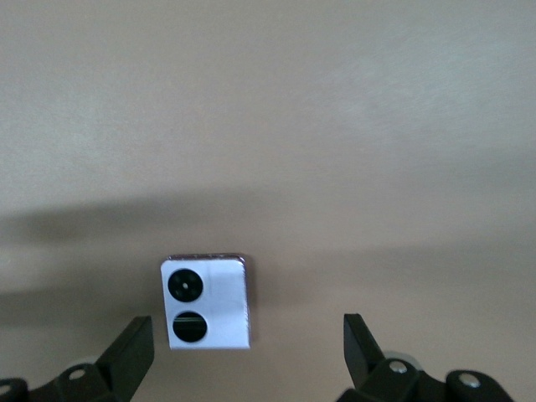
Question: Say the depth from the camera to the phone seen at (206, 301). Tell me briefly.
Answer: Its depth is about 0.281 metres.

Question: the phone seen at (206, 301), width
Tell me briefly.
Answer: It measures about 0.074 metres.

